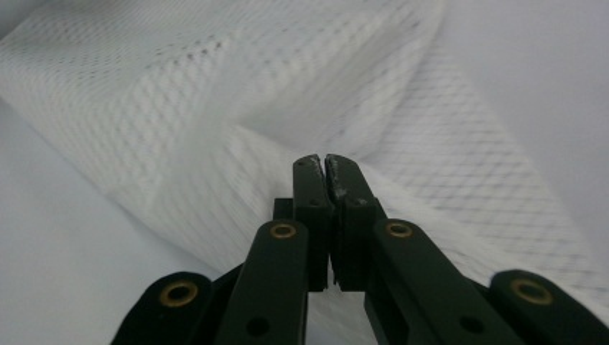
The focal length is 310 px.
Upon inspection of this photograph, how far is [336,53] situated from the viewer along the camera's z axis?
0.144 meters

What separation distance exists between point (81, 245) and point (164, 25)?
0.161 meters

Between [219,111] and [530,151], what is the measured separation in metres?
0.145

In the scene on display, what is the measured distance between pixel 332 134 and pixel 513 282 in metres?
0.105

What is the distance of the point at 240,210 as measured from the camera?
4.48 inches

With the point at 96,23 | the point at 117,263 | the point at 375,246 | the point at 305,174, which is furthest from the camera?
the point at 96,23

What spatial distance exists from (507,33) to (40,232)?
0.291 m

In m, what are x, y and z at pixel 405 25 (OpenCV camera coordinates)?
(0.056, -0.081, 0.171)

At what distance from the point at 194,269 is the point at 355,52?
0.127 metres

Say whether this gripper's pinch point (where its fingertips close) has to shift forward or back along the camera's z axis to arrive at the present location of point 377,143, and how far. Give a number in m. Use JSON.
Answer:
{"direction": "forward", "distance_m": 0.041}

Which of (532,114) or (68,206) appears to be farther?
(68,206)

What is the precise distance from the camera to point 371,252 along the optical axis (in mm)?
74

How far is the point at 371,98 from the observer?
156 mm

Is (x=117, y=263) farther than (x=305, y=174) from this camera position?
Yes

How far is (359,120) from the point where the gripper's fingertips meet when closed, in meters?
0.053

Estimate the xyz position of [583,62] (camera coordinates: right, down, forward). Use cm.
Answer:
(14.4, -5.6, 16.0)

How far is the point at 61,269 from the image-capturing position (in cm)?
16.8

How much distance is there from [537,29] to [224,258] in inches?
8.02

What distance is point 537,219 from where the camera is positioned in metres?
0.134

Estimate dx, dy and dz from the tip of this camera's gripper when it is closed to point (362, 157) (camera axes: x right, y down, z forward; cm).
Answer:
(2.0, -1.4, 3.9)

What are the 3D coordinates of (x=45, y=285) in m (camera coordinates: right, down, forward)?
(-0.138, 0.060, 0.166)

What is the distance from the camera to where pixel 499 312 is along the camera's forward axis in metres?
0.055

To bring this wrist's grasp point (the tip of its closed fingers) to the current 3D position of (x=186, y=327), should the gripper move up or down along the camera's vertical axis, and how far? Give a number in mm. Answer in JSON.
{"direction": "down", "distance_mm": 19}

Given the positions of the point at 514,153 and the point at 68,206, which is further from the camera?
the point at 68,206

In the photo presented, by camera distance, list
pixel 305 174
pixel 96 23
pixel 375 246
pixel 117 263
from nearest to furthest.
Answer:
pixel 375 246, pixel 305 174, pixel 117 263, pixel 96 23

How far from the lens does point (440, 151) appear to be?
15.5 cm

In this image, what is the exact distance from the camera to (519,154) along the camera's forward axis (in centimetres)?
14.7
